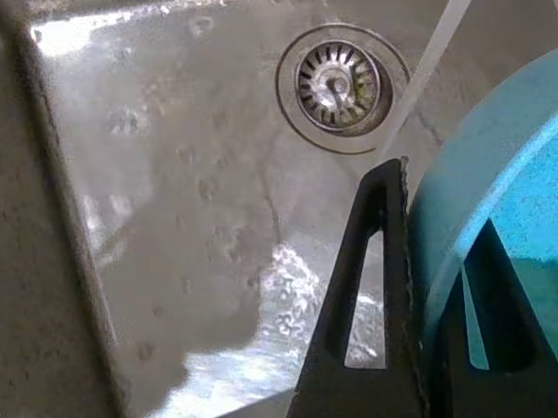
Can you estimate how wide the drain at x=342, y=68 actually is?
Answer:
Approx. 0.097 m
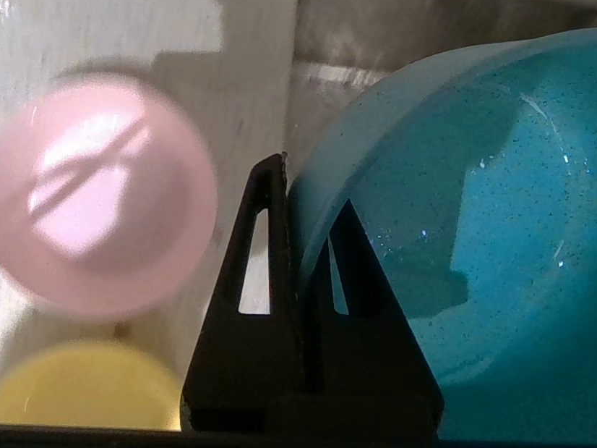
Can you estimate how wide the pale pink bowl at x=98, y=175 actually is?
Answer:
Approx. 0.123 m
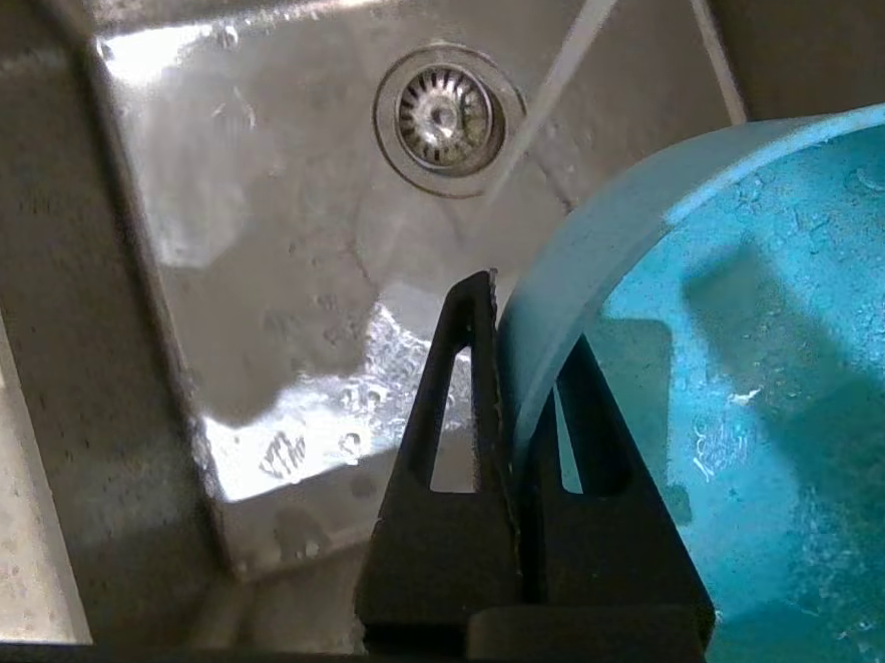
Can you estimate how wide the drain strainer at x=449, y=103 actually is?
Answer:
Approx. 0.098 m
